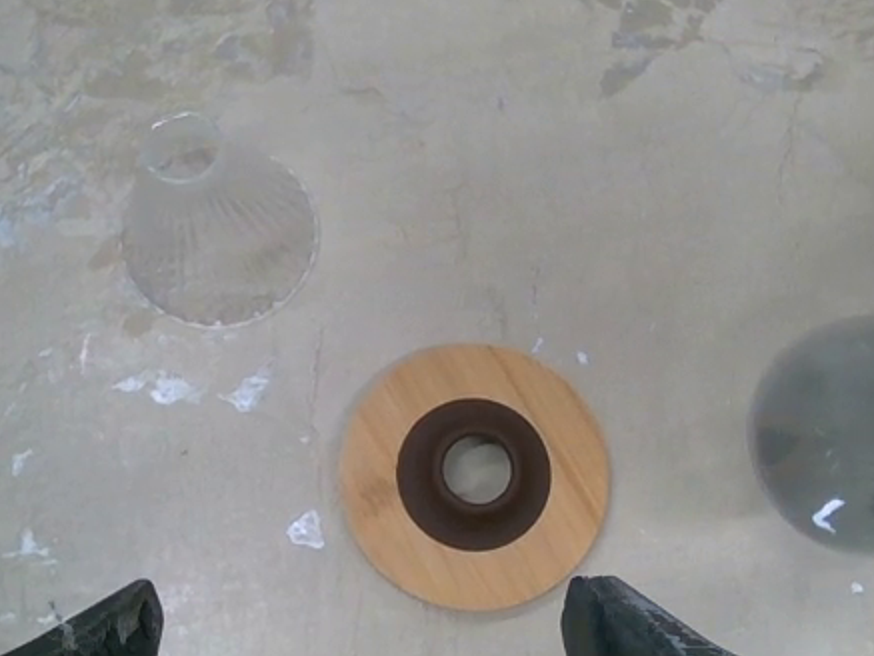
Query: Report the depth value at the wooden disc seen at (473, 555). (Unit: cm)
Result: Roughly 37.6 cm from the viewpoint.
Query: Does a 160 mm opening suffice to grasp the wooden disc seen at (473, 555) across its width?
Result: yes
